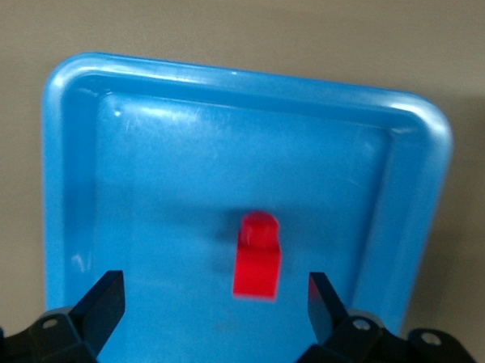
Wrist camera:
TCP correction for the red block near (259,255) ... right: 2.6 centimetres, up: 0.3 centimetres
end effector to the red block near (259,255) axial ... 4.4 centimetres
